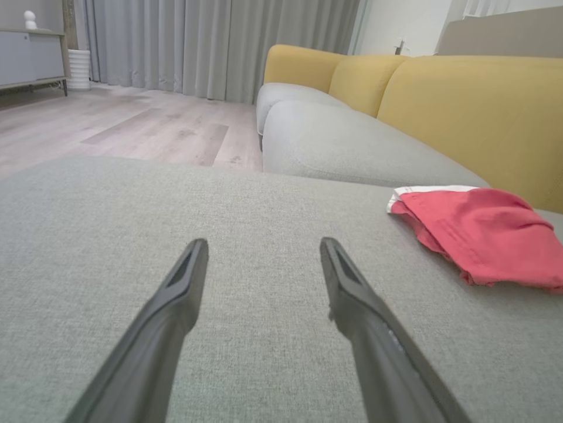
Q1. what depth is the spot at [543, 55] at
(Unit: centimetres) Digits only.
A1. 108.2

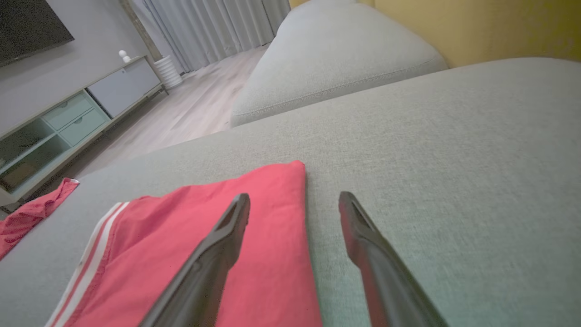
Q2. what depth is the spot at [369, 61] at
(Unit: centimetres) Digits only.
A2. 51.4

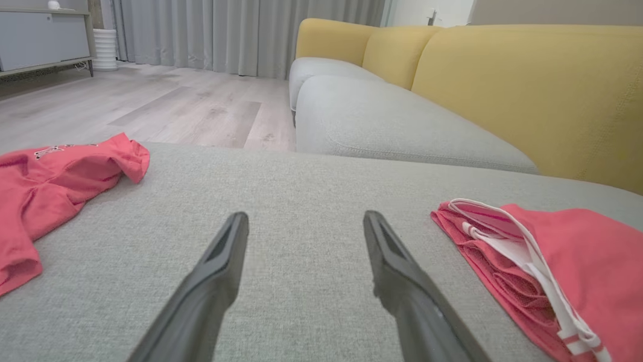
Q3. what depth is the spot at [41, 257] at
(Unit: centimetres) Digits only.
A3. 19.7

